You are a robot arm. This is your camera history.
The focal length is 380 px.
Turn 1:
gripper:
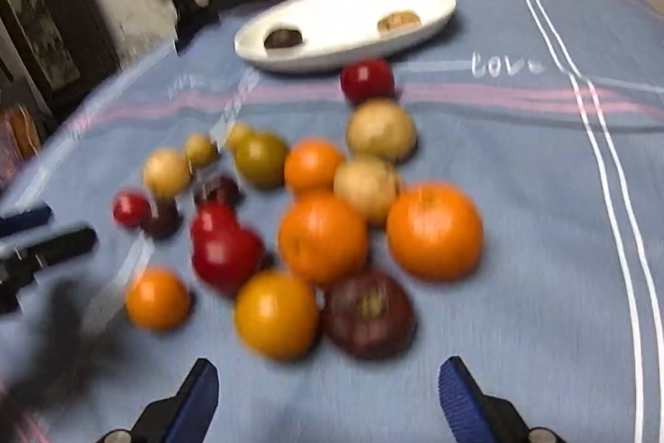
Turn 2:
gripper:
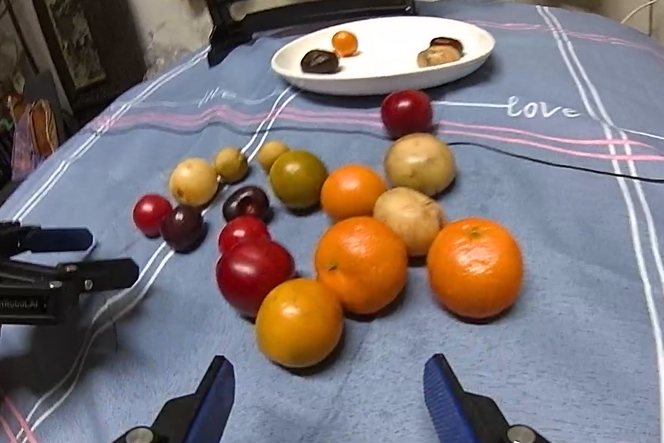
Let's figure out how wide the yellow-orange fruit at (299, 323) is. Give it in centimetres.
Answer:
3.7 cm
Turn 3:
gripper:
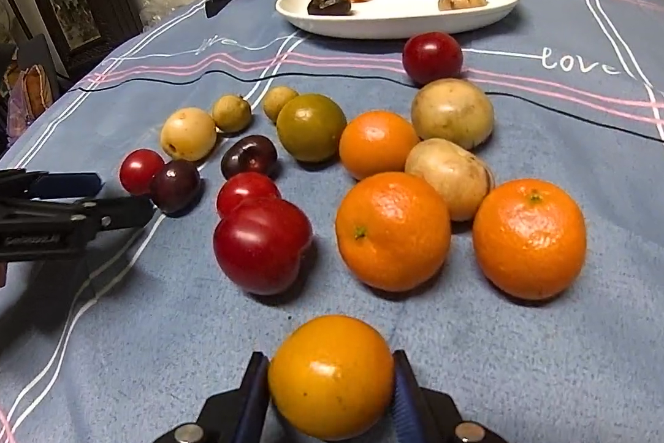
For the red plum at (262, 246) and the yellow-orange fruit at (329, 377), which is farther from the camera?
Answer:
The red plum
